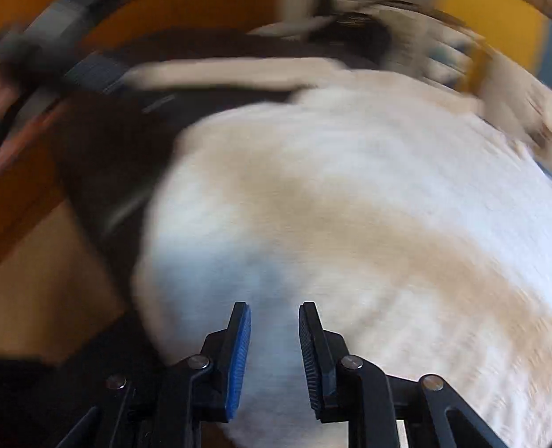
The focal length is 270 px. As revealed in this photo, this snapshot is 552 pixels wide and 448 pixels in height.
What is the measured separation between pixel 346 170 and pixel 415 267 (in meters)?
0.104

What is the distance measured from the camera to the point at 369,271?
178 mm

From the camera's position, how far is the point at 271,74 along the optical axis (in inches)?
14.26

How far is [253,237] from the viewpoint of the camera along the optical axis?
19.1cm

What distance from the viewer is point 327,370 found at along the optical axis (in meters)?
0.072

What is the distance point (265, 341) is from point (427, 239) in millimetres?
147

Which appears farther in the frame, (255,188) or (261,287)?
(255,188)

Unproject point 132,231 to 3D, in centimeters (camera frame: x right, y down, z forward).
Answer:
(-12.5, 0.6, 21.4)

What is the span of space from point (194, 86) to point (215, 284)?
0.337m

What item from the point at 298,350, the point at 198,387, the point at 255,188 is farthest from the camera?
the point at 255,188

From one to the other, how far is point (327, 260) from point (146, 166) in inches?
8.23

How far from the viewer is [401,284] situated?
17.1cm

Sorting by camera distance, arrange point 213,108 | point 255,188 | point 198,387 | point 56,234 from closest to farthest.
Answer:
point 198,387, point 255,188, point 213,108, point 56,234

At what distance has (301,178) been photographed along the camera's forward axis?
0.737ft

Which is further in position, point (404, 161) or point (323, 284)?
point (404, 161)

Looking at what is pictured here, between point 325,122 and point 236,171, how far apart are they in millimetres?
121

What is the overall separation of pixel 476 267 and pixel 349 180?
135mm

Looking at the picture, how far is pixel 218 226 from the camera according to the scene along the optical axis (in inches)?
7.72

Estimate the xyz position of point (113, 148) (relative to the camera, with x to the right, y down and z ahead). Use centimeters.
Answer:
(-20.3, -9.7, 29.1)

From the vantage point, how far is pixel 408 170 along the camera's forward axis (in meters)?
0.241

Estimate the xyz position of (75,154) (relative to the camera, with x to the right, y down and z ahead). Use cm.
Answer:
(-27.7, -10.1, 29.5)

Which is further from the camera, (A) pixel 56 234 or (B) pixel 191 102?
(A) pixel 56 234

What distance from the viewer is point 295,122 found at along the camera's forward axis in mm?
276
